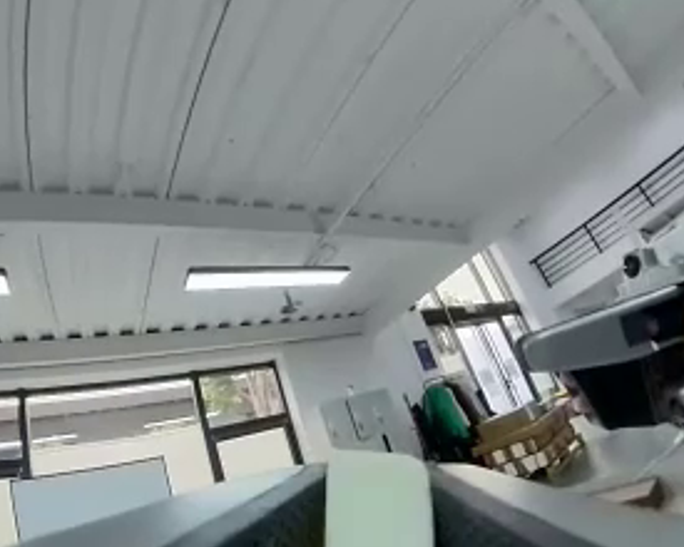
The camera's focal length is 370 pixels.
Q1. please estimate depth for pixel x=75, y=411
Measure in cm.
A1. 305.3 cm

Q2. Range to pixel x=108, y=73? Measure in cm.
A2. 132.8 cm

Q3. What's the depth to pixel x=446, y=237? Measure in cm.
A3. 339.6 cm

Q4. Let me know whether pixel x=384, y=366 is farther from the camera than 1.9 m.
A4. yes

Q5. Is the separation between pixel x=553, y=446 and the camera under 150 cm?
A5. no

